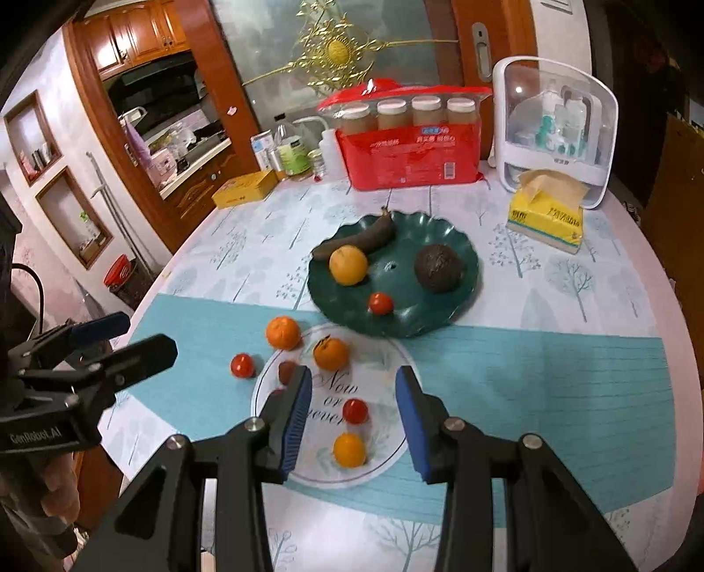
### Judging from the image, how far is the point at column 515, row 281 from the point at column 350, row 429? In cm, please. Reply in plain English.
Around 28.6 centimeters, point to point.

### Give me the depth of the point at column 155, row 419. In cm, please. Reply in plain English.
The point at column 155, row 419 sits about 30.6 centimeters away.

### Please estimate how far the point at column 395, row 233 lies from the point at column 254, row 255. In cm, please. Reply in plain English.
Straight line: 26.6 centimeters.

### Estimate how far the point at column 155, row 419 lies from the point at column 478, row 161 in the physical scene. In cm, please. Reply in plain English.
Roughly 75.0 centimeters in a straight line.

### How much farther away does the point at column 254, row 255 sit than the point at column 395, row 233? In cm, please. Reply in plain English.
About 6.9 centimeters.

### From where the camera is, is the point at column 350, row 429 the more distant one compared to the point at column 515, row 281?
No.

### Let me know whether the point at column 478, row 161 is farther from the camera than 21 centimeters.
Yes.

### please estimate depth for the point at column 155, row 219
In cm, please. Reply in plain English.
105.9 centimeters from the camera.

